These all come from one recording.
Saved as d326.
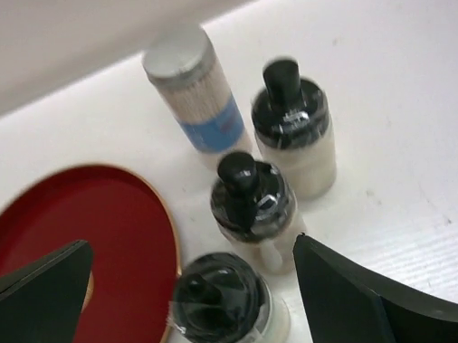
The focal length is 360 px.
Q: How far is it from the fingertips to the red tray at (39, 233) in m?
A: The red tray at (39, 233) is 0.365m away.
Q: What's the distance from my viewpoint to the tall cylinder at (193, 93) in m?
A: I'd estimate 0.290m.
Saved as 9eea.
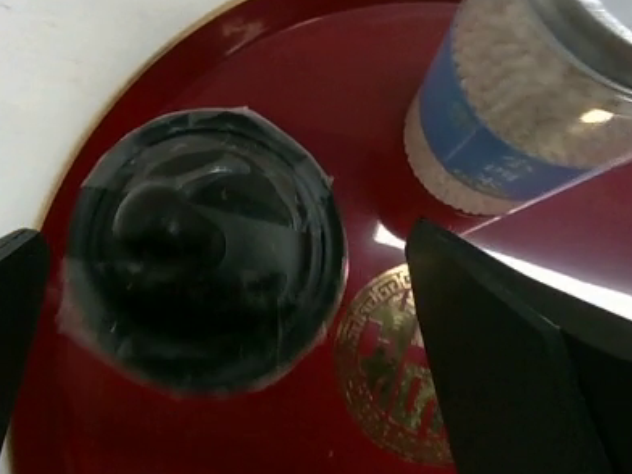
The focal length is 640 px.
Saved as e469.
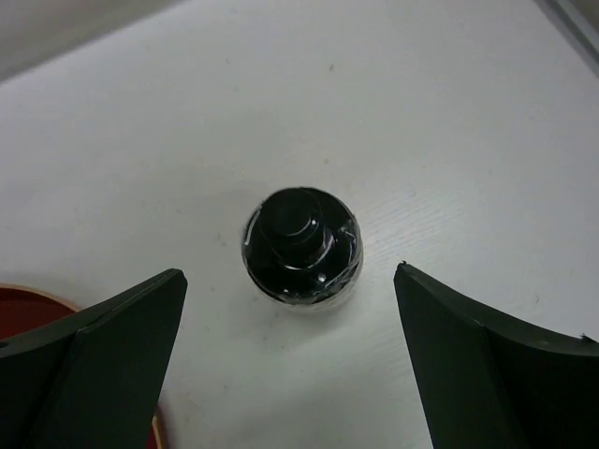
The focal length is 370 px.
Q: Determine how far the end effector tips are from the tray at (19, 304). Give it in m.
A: Around 0.271m to the tray at (19, 304).
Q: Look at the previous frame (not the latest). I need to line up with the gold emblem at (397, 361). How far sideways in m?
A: Something like 0.061m right.
